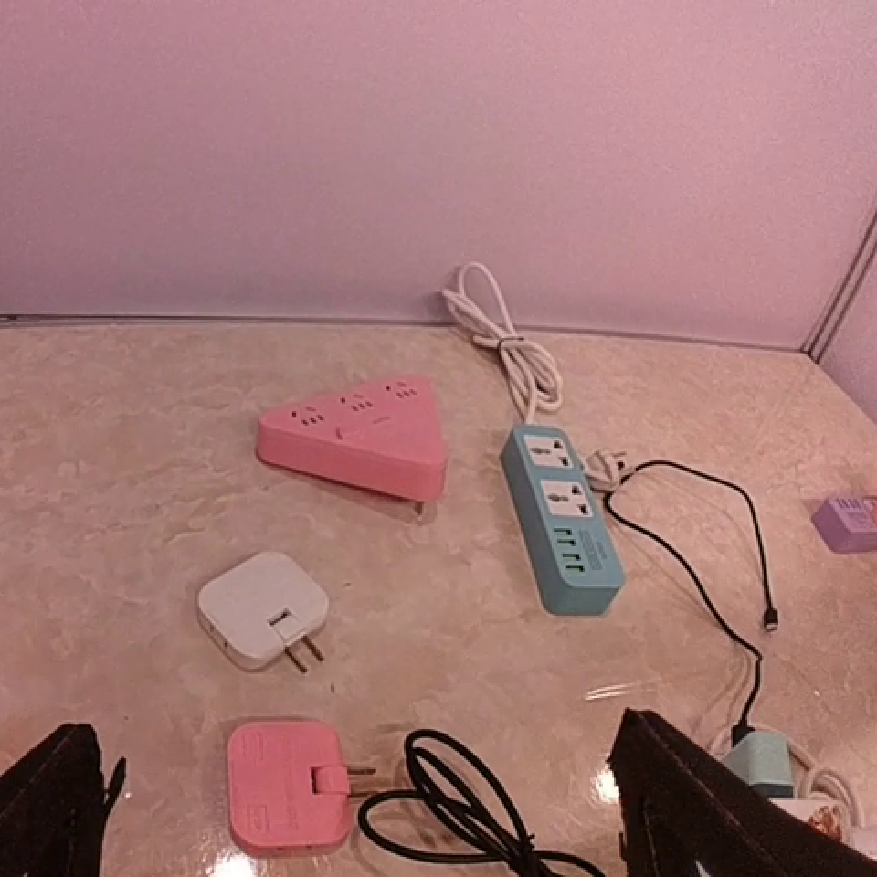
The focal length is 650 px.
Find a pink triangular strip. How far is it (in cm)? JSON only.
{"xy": [357, 435], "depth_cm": 43.4}
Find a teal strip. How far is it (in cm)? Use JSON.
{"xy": [561, 516], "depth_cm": 42.2}
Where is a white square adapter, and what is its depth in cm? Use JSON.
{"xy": [260, 609], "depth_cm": 34.7}
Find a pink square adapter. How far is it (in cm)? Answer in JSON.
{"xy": [289, 786], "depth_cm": 27.2}
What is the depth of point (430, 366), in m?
0.591
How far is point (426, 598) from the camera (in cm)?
39.0
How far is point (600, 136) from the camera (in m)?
0.576
